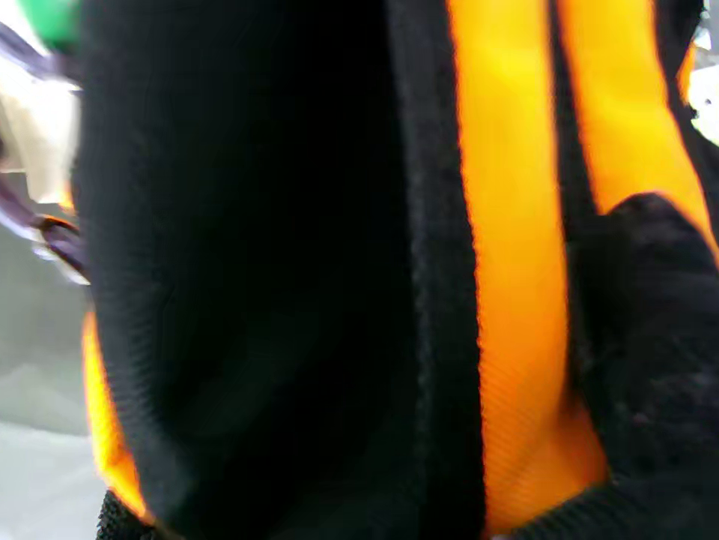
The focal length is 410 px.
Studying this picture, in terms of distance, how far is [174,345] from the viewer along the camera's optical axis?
0.074 meters

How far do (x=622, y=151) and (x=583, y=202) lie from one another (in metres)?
0.014

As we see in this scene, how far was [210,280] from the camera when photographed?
0.248 ft

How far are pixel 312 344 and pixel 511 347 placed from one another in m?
0.038

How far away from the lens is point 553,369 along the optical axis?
0.255ft

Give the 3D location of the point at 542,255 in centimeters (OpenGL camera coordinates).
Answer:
(3.5, 0.3, -7.7)

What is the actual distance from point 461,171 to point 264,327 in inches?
1.89

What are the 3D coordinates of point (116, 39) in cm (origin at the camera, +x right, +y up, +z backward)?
(-3.7, 3.5, -6.2)

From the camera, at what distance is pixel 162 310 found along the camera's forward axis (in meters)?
0.072

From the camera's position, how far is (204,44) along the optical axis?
0.218 ft

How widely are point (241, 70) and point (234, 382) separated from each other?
0.056 m

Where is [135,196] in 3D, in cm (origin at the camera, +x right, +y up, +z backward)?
(-3.7, 1.2, -6.8)

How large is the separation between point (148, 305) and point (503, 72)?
0.078 meters

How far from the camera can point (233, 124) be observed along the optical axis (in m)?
0.072

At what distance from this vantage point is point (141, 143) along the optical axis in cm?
6.6

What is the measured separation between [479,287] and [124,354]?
64 millimetres

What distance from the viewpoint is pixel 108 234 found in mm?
68

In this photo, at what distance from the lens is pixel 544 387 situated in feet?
0.252
